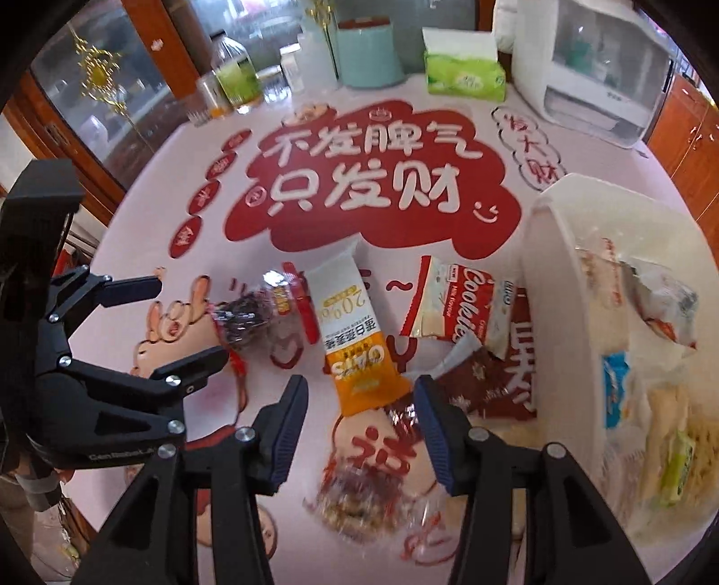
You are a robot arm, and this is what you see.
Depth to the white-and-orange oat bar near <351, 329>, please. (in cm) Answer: 18.8 centimeters
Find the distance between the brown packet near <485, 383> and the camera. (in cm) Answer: 16.7 centimeters
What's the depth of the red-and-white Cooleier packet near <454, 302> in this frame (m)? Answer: 0.191 meters
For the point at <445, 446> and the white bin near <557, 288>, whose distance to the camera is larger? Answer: the white bin near <557, 288>
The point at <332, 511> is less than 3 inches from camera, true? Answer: no
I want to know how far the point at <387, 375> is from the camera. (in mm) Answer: 169 millimeters
